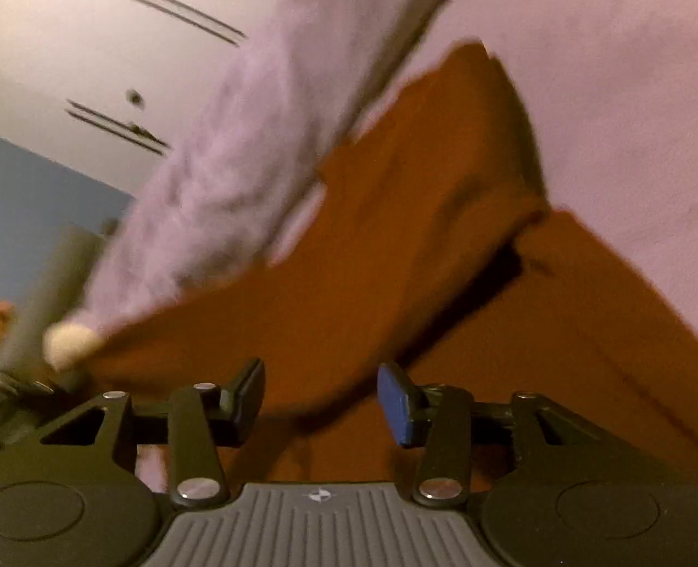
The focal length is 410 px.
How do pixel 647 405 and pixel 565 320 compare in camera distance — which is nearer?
pixel 647 405

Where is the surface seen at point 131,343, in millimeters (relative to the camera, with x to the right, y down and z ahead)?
(-154, 44, 259)

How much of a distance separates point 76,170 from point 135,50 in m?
0.933

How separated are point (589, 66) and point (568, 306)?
4.79 inches

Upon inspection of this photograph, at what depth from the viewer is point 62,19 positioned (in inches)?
55.84

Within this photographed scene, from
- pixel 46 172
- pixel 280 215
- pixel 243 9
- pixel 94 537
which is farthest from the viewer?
pixel 46 172

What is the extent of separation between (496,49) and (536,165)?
10.8 centimetres

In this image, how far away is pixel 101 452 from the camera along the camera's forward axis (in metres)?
0.059

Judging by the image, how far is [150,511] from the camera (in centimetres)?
4.8

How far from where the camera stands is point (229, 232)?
46.2 cm

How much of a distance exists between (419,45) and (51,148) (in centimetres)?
261.5

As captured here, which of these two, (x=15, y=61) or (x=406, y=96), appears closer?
(x=406, y=96)

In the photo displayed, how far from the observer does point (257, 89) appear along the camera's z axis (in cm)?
40.0

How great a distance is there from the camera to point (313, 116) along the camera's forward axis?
372 millimetres

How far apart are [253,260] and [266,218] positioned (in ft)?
0.209

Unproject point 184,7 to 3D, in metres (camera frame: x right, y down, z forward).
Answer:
(-0.788, -1.363, 1.555)

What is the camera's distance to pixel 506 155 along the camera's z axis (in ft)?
0.568

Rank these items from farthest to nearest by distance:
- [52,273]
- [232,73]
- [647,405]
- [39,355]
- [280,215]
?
[52,273], [39,355], [232,73], [280,215], [647,405]

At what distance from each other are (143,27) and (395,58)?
1.982m

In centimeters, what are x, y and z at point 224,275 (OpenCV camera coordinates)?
(-15.8, -1.0, 50.2)

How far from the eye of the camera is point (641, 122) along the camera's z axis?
125 millimetres

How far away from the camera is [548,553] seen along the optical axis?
0.134 ft
